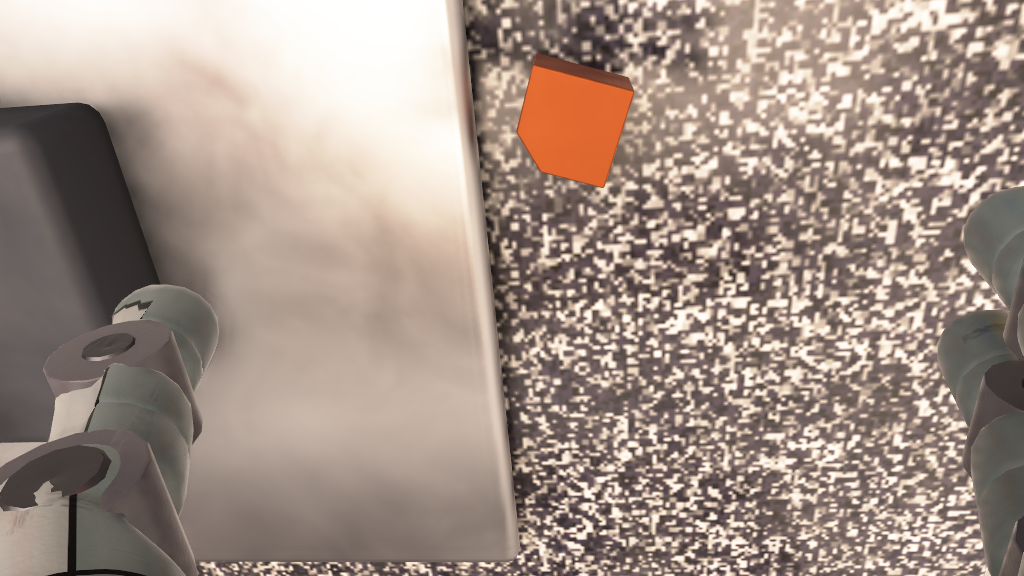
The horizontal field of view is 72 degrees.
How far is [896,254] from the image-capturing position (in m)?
0.28

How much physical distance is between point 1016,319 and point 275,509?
33.3 centimetres

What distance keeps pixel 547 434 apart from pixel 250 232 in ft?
0.54

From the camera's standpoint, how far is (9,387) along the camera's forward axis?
27.3cm

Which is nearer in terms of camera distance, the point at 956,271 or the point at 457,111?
the point at 457,111

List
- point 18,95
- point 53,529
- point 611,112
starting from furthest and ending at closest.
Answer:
point 18,95
point 611,112
point 53,529

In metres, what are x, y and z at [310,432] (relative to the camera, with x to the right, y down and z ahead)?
(-0.094, 0.067, 0.326)

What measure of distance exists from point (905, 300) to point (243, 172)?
0.27m

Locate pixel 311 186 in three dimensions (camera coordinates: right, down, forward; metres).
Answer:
(-0.078, -0.039, 0.271)

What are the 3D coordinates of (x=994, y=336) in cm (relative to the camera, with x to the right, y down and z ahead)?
(8.0, 0.8, 11.6)

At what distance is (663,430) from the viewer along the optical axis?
33.2cm

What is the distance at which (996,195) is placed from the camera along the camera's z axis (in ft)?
0.37

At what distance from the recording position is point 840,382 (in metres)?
0.31

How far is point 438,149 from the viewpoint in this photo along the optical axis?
0.26 metres

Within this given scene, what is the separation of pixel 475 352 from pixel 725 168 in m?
0.13

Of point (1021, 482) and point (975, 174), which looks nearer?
point (1021, 482)

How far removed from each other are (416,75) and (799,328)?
0.19 metres

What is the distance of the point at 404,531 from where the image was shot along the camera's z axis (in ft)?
1.15

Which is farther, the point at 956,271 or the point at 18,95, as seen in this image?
the point at 956,271

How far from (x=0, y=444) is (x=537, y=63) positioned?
12.62 inches

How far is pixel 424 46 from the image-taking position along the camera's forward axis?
24.4 cm

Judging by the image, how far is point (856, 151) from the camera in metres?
0.27

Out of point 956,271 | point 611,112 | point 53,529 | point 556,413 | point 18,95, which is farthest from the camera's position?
point 556,413
